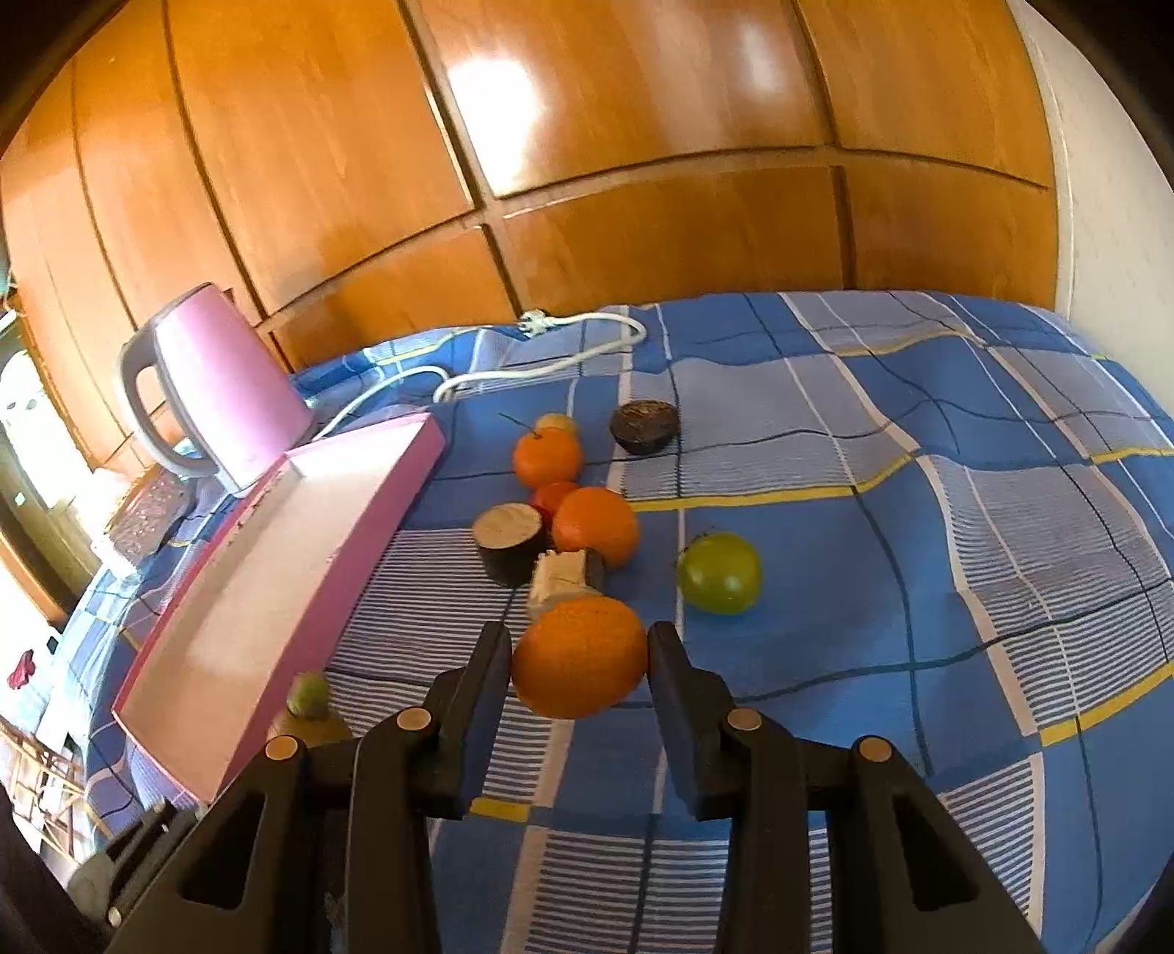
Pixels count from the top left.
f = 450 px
**Would you say the green tomato at (719, 571) is narrower than 5 centimeters?**
yes

**To end up at the green tomato at (719, 571), does the dark round fruit at (642, 428) have to move farther from the camera or closer to it?**
closer

**Is the width of the dark round fruit at (642, 428) shorter than 6 centimeters?**
yes

